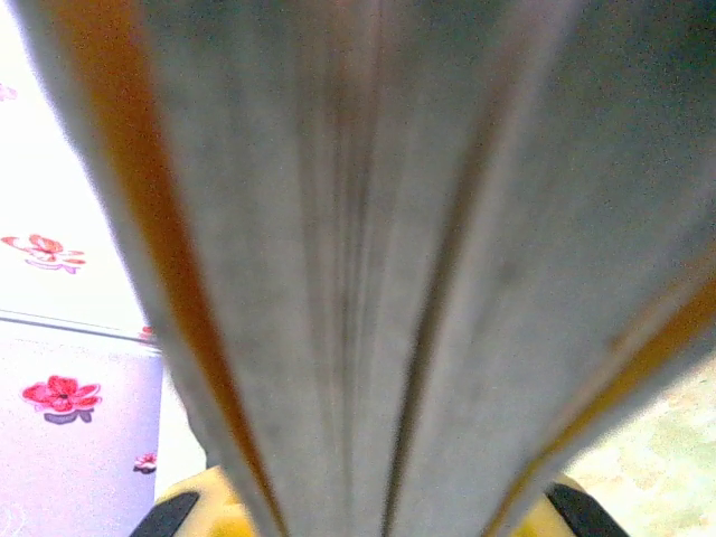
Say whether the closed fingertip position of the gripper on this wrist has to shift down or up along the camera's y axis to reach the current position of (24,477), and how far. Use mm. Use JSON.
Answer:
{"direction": "down", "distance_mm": 285}

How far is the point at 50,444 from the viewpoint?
71.0 centimetres

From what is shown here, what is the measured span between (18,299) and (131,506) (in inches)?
15.75

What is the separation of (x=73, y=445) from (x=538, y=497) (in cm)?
88.3

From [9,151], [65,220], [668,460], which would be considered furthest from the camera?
[65,220]

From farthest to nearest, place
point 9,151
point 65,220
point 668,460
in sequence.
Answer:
1. point 65,220
2. point 9,151
3. point 668,460

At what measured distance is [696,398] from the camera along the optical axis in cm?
22.1

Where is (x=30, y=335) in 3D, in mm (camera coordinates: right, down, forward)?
(-588, 117, 766)

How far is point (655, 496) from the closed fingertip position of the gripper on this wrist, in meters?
0.215

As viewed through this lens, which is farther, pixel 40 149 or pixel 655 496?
pixel 40 149

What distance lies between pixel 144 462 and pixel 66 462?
4.86 inches

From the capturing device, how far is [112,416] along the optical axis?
79.1 centimetres

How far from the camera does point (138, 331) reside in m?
0.870

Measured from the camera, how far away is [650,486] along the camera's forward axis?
22.6 centimetres

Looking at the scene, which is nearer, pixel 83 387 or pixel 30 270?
pixel 30 270

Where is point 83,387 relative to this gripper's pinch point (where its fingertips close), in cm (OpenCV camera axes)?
(-50.7, 17.9, 69.2)

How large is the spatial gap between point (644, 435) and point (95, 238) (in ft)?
2.299

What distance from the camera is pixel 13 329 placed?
0.749m

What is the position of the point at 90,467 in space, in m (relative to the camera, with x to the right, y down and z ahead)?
(-0.458, 0.334, 0.728)

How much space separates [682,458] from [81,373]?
89.5cm

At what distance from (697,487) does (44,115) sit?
2.117ft

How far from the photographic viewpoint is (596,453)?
9.74 inches

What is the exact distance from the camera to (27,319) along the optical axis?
0.762m

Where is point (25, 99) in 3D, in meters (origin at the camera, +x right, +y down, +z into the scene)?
(-0.359, -0.182, 0.461)

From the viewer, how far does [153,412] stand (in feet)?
2.761

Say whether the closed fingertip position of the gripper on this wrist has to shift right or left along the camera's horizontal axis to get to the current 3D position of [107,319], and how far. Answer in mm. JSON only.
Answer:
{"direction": "left", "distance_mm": 480}

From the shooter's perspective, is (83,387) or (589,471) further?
(83,387)
